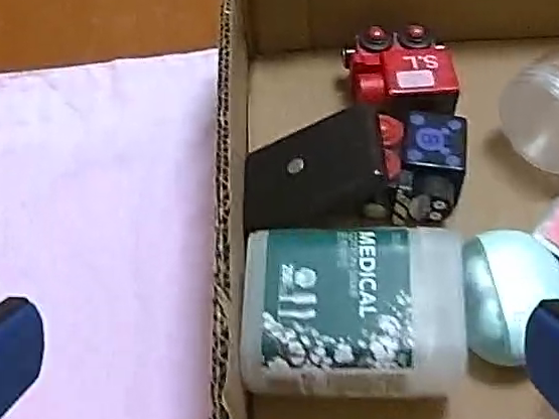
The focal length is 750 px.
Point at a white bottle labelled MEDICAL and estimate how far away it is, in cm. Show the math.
Location: (355, 303)
Endpoints: (354, 229), (354, 398)
Span in pixels = 398 - 229 = 169 px
True span ~ 6.4 cm
Distance = focal length * true span / span in pixels = 750 * 6.4 / 169 = 28.4 cm
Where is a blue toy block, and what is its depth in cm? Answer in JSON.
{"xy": [435, 152], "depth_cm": 32.6}
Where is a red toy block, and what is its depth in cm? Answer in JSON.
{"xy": [405, 77], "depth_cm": 35.9}
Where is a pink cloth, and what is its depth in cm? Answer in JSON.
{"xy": [32, 177], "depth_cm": 38.0}
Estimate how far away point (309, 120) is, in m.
0.382
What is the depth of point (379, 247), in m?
0.279
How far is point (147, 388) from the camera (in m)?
0.306
